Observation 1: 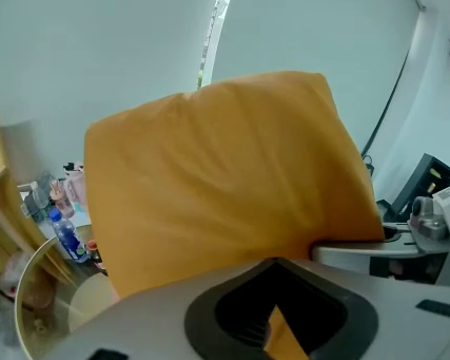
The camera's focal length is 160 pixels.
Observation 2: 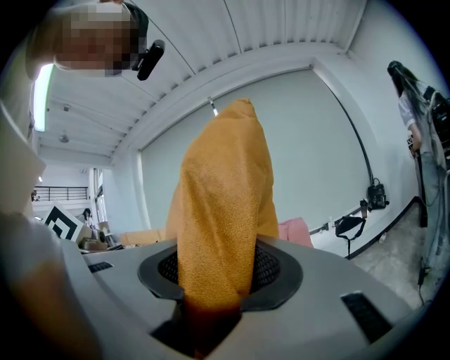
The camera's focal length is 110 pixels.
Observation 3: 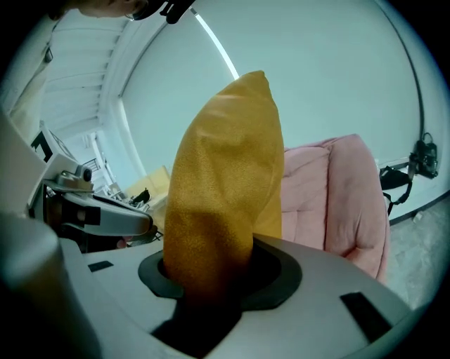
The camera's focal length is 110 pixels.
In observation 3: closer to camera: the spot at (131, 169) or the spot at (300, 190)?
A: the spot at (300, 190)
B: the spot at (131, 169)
A
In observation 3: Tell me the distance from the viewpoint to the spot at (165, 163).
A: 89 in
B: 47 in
B
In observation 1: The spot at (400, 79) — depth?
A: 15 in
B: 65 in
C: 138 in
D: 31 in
D
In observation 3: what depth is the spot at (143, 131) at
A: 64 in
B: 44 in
B
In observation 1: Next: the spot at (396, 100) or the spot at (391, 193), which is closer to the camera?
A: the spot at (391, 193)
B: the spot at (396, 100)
B
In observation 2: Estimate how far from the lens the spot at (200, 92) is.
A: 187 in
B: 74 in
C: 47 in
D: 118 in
C
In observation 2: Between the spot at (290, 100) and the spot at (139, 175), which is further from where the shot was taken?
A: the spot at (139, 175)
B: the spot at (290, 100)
A
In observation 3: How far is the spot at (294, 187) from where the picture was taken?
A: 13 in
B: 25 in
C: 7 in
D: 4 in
A
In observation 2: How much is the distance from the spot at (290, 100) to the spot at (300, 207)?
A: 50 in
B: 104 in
A
